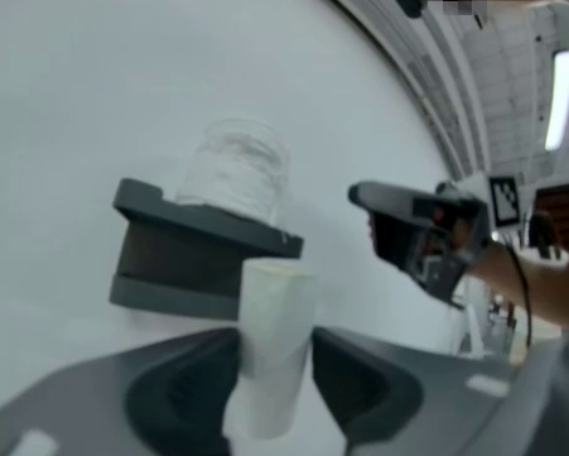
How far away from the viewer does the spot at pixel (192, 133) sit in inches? 8.8 inches
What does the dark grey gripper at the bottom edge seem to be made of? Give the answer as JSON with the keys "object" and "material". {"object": "gripper", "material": "plastic"}
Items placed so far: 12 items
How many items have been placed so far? 12 items
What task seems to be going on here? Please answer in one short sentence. A gripper seems to be picking up or placing a white cylindrical object.
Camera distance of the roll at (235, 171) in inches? 6.0 inches
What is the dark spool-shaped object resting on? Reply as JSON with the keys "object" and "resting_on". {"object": "dark spool-shaped object", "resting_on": "white table"}
